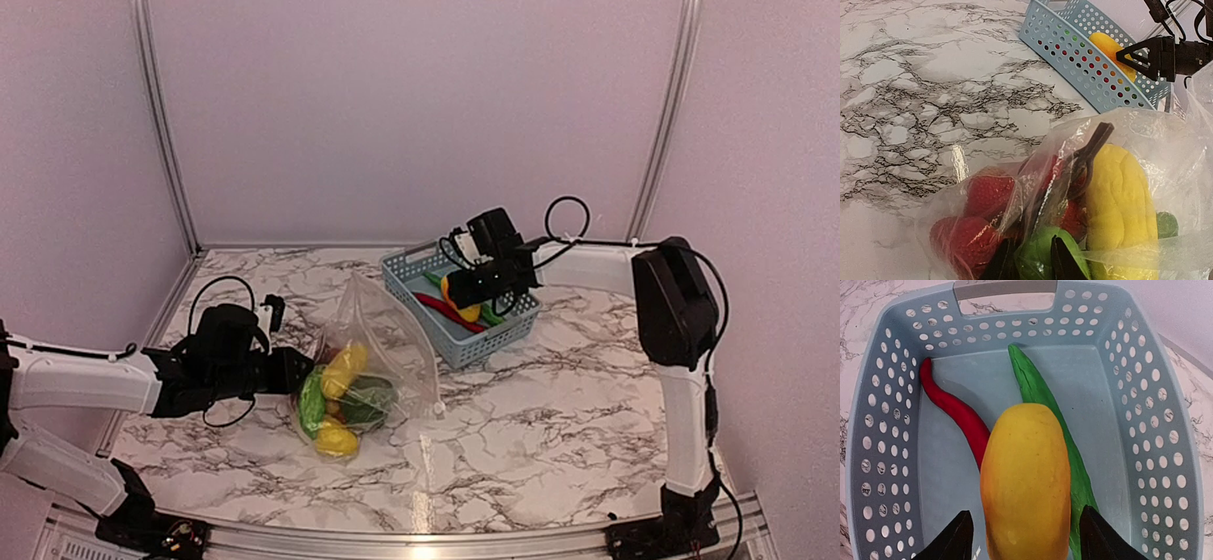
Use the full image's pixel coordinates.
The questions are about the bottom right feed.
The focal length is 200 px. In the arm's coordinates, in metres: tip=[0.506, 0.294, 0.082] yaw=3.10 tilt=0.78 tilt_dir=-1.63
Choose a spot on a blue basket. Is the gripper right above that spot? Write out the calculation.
Blue basket: at (1003, 289)
Spot straight below the gripper: (1026, 519)
Offset right in the image ≈ -0.015 m
Offset up in the image ≈ 0.154 m
Image right, in the arm's axes = (cos(yaw), sin(yaw)) = (cos(3.10), sin(3.10)) = (-0.999, 0.042)
Image up, in the arm's axes = (-sin(yaw), cos(yaw)) = (-0.042, -0.999)
Move = offset right × image right + offset up × image up = -0.015 × (-0.999, 0.042) + 0.154 × (-0.042, -0.999) = (0.009, -0.154) m
Goal = tip + move = (0.506, 0.294) + (0.009, -0.154) = (0.515, 0.140) m
Distance to move = √(0.009² + (-0.154)²) = 0.154 m
Lined up (within 0.02 m)? 0.154 ≥ 0.02, so no
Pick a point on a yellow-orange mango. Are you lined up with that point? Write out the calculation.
Yellow-orange mango: at (1024, 478)
Spot straight below the gripper: (1026, 519)
Offset right in the image ≈ -0.001 m
Offset up in the image ≈ 0.021 m
Image right, in the arm's axes = (cos(yaw), sin(yaw)) = (cos(3.10), sin(3.10)) = (-0.999, 0.042)
Image up, in the arm's axes = (-sin(yaw), cos(yaw)) = (-0.042, -0.999)
Move = offset right × image right + offset up × image up = -0.001 × (-0.999, 0.042) + 0.021 × (-0.042, -0.999) = (0.000, -0.021) m
Goal = tip + move = (0.506, 0.294) + (0.000, -0.021) = (0.506, 0.273) m
Distance to move = √(0.000² + (-0.021)²) = 0.021 m
Lined up (within 0.02 m)? 0.021 ≥ 0.02, so no
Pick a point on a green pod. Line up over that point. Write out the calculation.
Green pod: at (1038, 390)
Spot straight below the gripper: (1026, 519)
Offset right in the image ≈ 0.012 m
Offset up in the image ≈ 0.092 m
Image right, in the arm's axes = (cos(yaw), sin(yaw)) = (cos(3.10), sin(3.10)) = (-0.999, 0.042)
Image up, in the arm's axes = (-sin(yaw), cos(yaw)) = (-0.042, -0.999)
Move = offset right × image right + offset up × image up = 0.012 × (-0.999, 0.042) + 0.092 × (-0.042, -0.999) = (-0.016, -0.091) m
Goal = tip + move = (0.506, 0.294) + (-0.016, -0.091) = (0.490, 0.203) m
Distance to move = √((-0.016)² + (-0.091)²) = 0.092 m
Already lined up (within 0.02 m)? 0.092 ≥ 0.02, so no
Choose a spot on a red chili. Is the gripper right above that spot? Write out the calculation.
Red chili: at (953, 411)
Spot straight below the gripper: (1026, 519)
Offset right in the image ≈ -0.059 m
Offset up in the image ≈ 0.078 m
Image right, in the arm's axes = (cos(yaw), sin(yaw)) = (cos(3.10), sin(3.10)) = (-0.999, 0.042)
Image up, in the arm's axes = (-sin(yaw), cos(yaw)) = (-0.042, -0.999)
Move = offset right × image right + offset up × image up = -0.059 × (-0.999, 0.042) + 0.078 × (-0.042, -0.999) = (0.056, -0.080) m
Goal = tip + move = (0.506, 0.294) + (0.056, -0.080) = (0.562, 0.214) m
Distance to move = √(0.056² + (-0.080)²) = 0.098 m
Lined up (within 0.02 m)? 0.098 ≥ 0.02, so no
